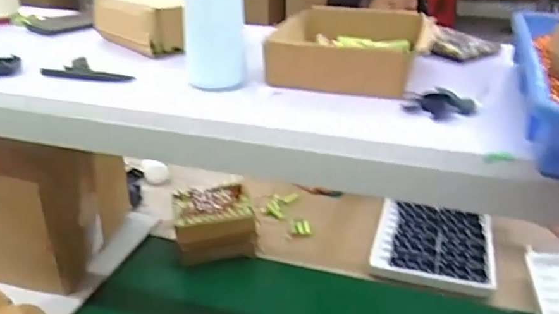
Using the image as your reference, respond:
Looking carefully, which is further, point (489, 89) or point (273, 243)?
point (273, 243)

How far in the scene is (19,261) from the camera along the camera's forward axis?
1106 mm

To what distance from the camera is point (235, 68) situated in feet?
1.915

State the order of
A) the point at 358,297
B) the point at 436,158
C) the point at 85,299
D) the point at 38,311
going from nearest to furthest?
the point at 436,158
the point at 38,311
the point at 85,299
the point at 358,297

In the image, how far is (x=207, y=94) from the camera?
0.582 m

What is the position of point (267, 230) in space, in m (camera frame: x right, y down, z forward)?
(-0.028, 0.169, 1.151)

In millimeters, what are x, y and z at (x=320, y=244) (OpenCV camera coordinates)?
(93, 198, 1133)

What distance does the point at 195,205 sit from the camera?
3.394ft

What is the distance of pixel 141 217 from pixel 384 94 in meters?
0.820

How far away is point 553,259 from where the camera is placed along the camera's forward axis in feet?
3.217

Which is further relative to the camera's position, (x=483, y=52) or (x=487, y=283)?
(x=487, y=283)

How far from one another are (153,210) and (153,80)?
693 millimetres

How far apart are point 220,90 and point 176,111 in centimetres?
5.8

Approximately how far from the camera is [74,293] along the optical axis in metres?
0.976

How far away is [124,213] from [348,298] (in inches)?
21.25

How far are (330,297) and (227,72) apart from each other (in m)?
0.689

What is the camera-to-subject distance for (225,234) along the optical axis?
1.037m

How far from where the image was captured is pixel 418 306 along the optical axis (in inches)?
40.00

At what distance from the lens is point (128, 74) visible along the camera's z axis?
621 mm

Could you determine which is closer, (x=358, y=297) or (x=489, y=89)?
(x=489, y=89)

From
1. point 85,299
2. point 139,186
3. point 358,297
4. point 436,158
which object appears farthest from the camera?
point 139,186

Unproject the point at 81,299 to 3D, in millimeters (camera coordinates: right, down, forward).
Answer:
(-386, 277, 973)

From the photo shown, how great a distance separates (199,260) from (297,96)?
60.8cm
